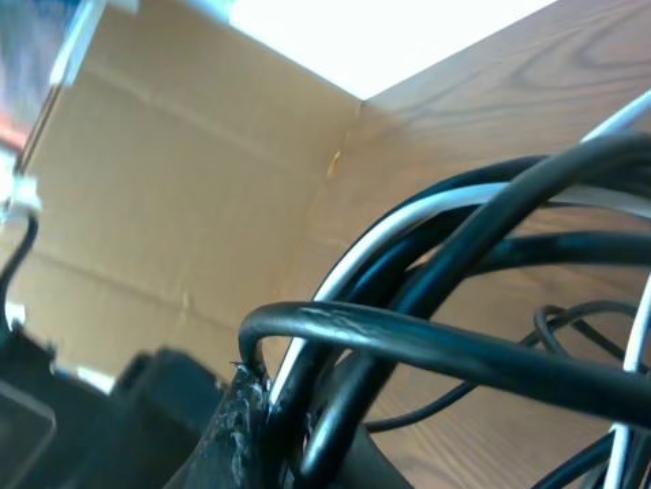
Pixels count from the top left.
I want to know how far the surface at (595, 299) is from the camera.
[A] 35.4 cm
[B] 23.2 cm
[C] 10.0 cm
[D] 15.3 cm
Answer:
[A] 35.4 cm
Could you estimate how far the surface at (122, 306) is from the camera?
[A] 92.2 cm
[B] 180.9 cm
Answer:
[A] 92.2 cm
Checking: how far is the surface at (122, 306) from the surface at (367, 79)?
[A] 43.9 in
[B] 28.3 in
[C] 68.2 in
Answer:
[B] 28.3 in
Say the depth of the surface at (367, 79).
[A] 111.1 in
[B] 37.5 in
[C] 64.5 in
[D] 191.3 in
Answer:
[B] 37.5 in
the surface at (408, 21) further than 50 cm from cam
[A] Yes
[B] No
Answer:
[A] Yes
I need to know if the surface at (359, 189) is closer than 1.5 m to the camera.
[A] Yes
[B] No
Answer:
[A] Yes
